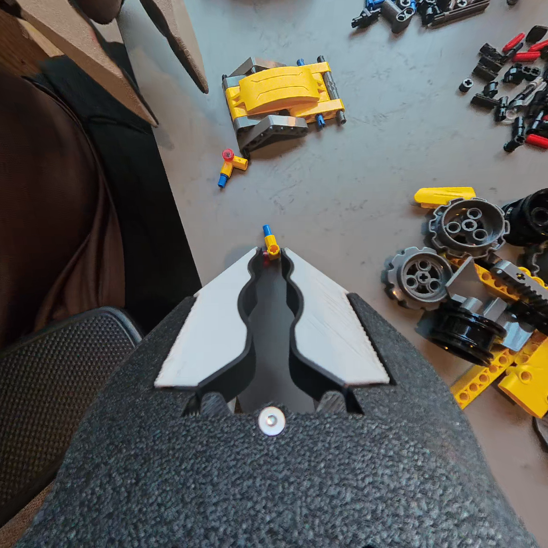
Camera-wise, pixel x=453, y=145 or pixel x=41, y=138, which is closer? Pixel x=453, y=145.
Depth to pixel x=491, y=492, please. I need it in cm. 4.5 centimetres.
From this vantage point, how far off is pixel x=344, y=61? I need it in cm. 17.5 centimetres.
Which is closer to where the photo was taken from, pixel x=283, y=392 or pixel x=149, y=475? Pixel x=149, y=475.
